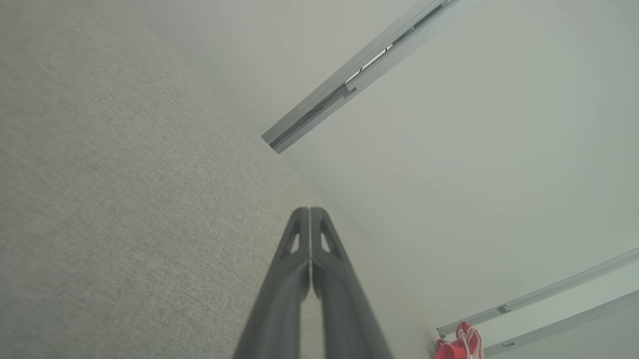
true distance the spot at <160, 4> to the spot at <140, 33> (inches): 12.9
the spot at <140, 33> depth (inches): 12.2
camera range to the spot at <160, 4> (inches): 21.7
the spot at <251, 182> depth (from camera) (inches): 12.3
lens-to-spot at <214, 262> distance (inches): 8.2
